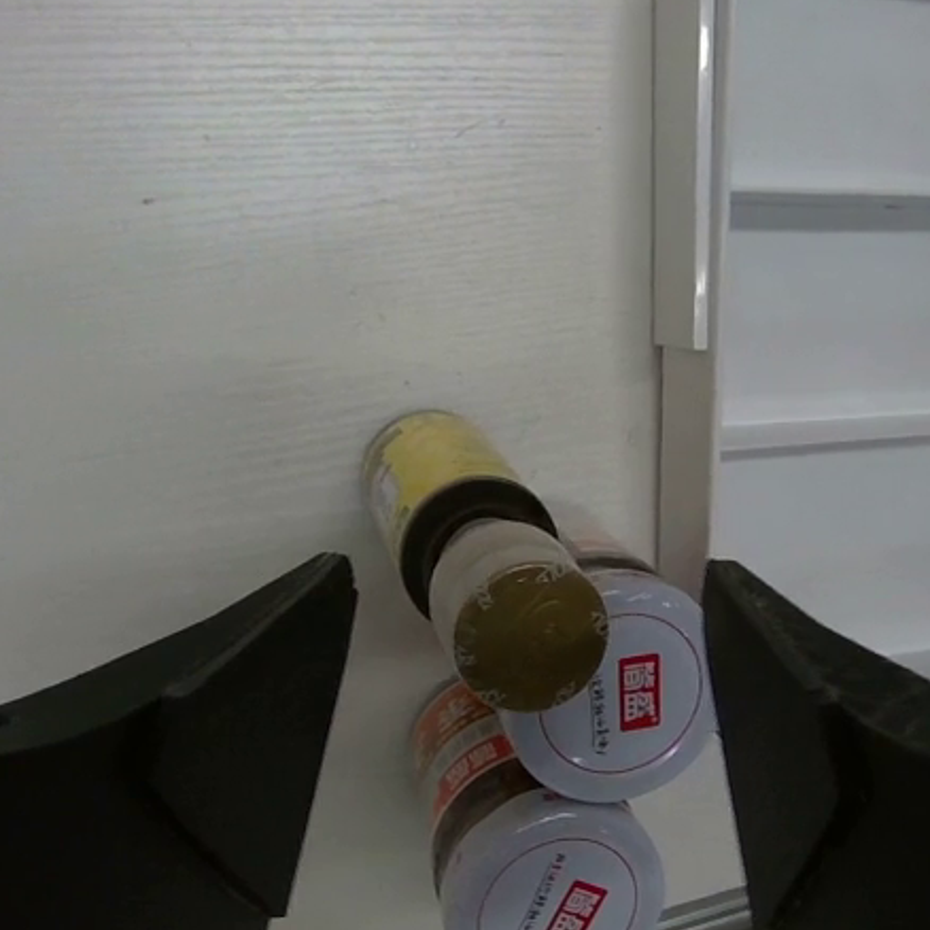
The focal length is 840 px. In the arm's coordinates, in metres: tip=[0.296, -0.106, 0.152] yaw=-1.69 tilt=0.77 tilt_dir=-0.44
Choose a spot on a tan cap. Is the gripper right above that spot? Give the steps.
Tan cap: pixel (519, 618)
Where the gripper would land: (522, 577)
Offset right in the image ~ -0.003 m
Offset up in the image ~ -0.004 m
Image right, in the arm's axes = (cos(yaw), sin(yaw)) = (cos(-1.69), sin(-1.69)) = (-0.119, -0.993)
Image up, in the arm's axes = (-sin(yaw), cos(yaw)) = (0.993, -0.119)
Move = offset right * image right + offset up * image up = -0.003 * (-0.119, -0.993) + (-0.004) * (0.993, -0.119) = (-0.004, 0.003) m
New position = tip + move = (0.296, -0.106) + (-0.004, 0.003) = (0.292, -0.103) m
Length of the move = sqrt((-0.004)**2 + 0.003**2) = 0.005 m
Lined up (within 0.02 m)? 0.005 < 0.02, so yes
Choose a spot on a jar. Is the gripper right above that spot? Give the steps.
Jar: pixel (548, 877)
Where the gripper would land: (522, 577)
Offset right in the image ~ 0.020 m
Offset up in the image ~ -0.096 m
Image right, in the arm's axes = (cos(yaw), sin(yaw)) = (cos(-1.69), sin(-1.69)) = (-0.119, -0.993)
Image up, in the arm's axes = (-sin(yaw), cos(yaw)) = (0.993, -0.119)
Move = offset right * image right + offset up * image up = 0.020 * (-0.119, -0.993) + (-0.096) * (0.993, -0.119) = (-0.098, -0.008) m
New position = tip + move = (0.296, -0.106) + (-0.098, -0.008) = (0.198, -0.114) m
Length of the move = sqrt((-0.098)**2 + (-0.008)**2) = 0.098 m
Lined up (within 0.02 m)? 0.098 >= 0.02, so no
